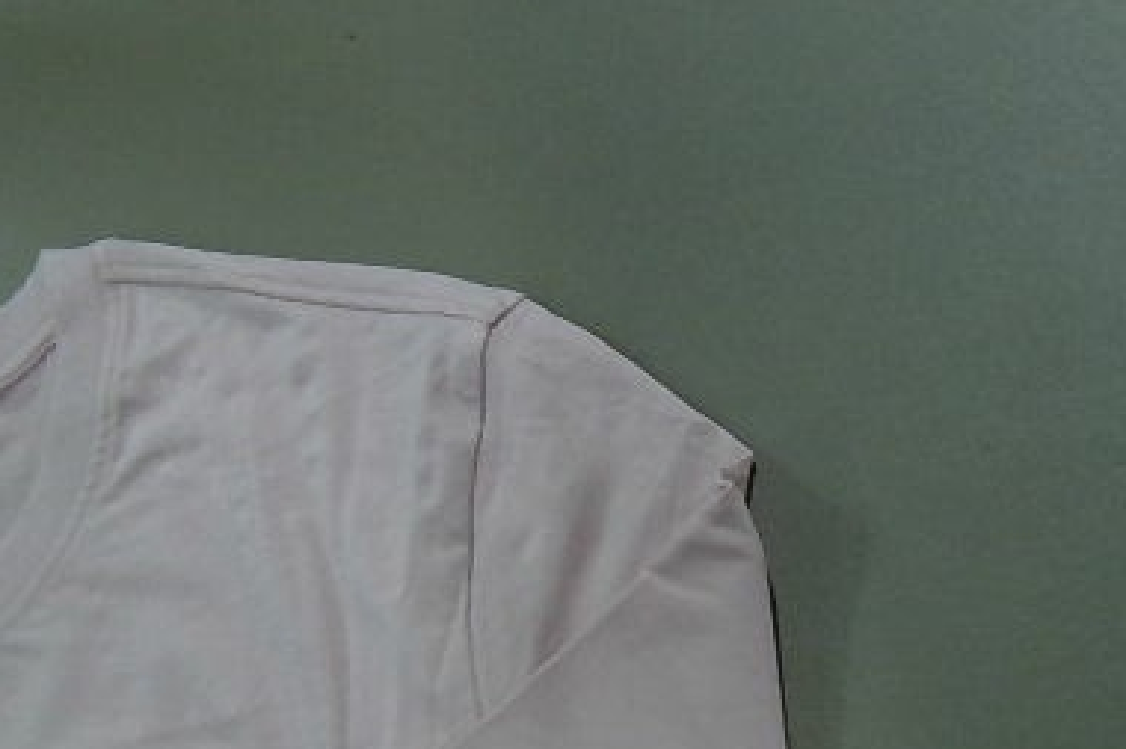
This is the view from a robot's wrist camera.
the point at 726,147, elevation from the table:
0.0 centimeters
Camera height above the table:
28.8 centimeters
